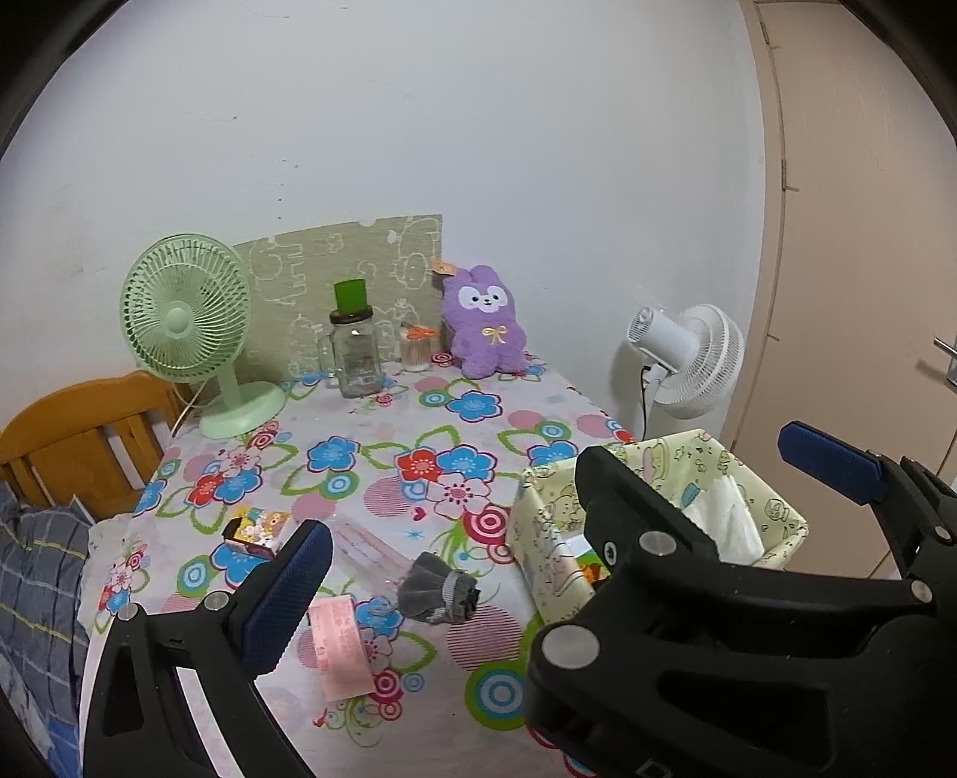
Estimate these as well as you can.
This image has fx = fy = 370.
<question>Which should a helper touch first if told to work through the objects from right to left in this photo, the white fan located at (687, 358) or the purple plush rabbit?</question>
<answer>The white fan</answer>
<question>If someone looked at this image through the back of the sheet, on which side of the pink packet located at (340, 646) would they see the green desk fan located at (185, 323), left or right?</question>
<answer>Right</answer>
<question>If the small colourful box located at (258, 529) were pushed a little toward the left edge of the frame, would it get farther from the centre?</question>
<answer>Yes</answer>
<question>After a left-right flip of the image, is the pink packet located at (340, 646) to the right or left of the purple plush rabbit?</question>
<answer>Right</answer>
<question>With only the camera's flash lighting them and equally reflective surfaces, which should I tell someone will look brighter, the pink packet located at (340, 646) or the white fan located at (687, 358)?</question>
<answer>The pink packet</answer>
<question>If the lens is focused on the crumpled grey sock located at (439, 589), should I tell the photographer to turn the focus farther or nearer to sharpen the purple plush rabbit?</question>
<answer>Farther</answer>
